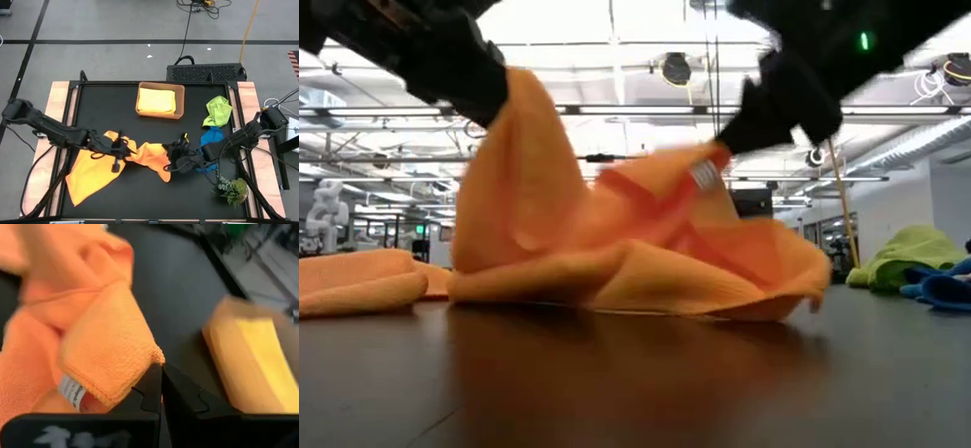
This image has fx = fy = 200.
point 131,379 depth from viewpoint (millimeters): 103
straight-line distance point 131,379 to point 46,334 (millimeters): 129
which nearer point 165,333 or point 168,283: point 165,333
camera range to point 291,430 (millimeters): 36
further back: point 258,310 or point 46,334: point 258,310
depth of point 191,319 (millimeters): 357
